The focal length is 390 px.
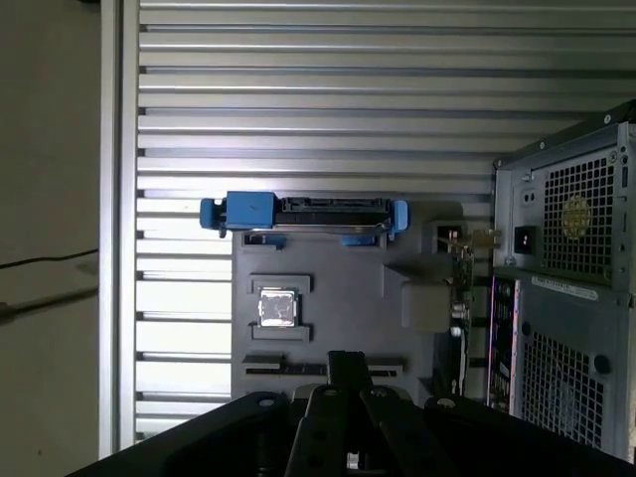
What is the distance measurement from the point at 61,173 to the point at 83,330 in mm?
481

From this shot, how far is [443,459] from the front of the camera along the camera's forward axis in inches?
3.06

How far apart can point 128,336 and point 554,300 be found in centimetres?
36.7

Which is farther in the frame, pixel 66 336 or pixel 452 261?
pixel 66 336

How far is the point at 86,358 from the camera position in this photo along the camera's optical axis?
1175mm

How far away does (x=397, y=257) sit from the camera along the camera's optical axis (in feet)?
1.21

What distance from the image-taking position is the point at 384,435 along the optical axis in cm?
8.9

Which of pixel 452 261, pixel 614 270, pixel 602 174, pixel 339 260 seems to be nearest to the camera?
pixel 614 270

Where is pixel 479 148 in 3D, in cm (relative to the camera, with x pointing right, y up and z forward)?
(15.3, 8.9, 37.1)

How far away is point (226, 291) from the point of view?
37.6 cm

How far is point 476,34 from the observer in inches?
14.48

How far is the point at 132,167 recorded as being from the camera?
37.6 centimetres

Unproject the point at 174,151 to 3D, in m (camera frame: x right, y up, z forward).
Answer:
(-0.139, 0.088, 0.377)

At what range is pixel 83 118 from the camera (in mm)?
1178

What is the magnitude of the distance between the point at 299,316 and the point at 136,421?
0.19 m

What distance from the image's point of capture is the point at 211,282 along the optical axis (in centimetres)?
37.7

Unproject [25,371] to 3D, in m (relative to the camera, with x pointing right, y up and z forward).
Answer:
(-0.897, -0.393, 1.187)

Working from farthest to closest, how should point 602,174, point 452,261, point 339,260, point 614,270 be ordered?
point 339,260 → point 452,261 → point 602,174 → point 614,270

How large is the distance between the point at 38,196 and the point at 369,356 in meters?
1.24

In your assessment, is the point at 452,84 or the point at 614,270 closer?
the point at 614,270

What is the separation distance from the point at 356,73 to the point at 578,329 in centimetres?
28.1

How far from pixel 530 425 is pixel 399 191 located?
0.29 metres

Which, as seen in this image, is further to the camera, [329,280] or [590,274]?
[329,280]
